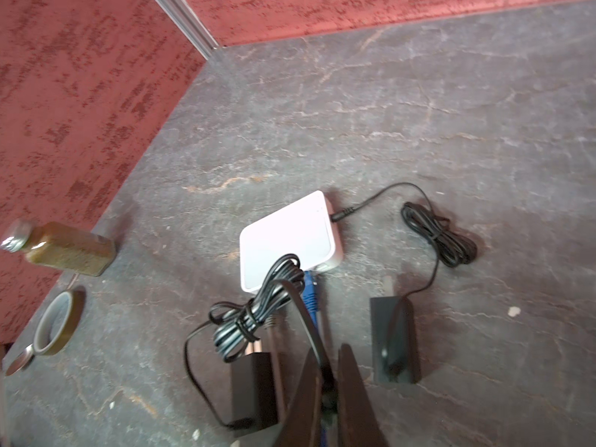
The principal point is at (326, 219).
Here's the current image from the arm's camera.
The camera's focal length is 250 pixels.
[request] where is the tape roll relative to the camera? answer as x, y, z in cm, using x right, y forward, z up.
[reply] (-40.3, 39.6, -12.4)
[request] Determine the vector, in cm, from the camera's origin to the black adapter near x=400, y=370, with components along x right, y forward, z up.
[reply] (4.6, 15.4, -8.8)
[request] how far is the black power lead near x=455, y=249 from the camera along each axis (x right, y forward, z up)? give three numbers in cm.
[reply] (9.6, 18.7, -2.2)
